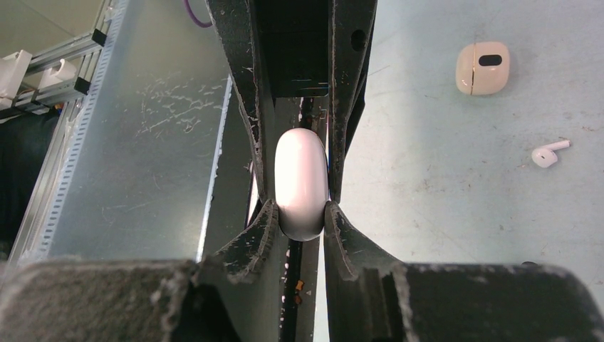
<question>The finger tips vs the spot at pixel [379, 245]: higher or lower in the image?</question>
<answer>higher</answer>
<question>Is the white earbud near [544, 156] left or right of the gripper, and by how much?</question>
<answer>right by 7.9 inches</answer>
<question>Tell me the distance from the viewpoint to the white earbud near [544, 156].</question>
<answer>10.0 inches</answer>
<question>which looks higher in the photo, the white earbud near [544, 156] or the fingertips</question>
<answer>the white earbud near [544, 156]</answer>
